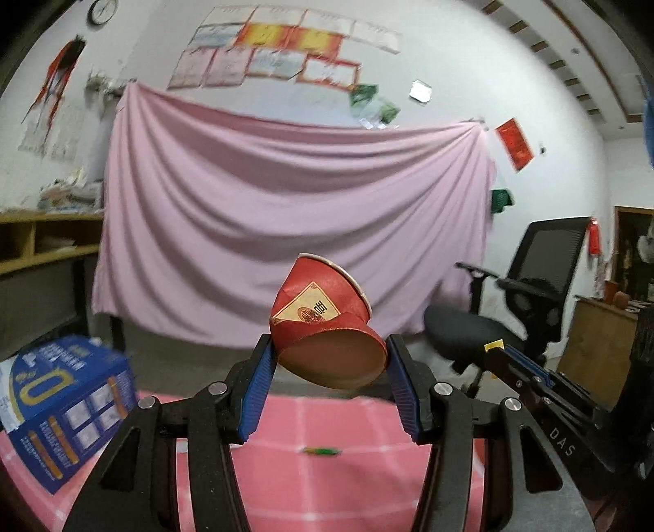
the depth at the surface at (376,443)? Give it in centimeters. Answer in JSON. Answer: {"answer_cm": 26.5}
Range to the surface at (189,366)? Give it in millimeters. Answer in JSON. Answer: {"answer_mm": 1039}
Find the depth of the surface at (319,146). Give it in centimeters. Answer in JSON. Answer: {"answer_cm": 91.7}
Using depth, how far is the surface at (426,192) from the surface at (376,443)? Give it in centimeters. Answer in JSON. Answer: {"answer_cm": 106.4}
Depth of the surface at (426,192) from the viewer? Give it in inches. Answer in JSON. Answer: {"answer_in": 41.4}
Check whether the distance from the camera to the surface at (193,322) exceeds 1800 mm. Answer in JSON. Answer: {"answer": false}
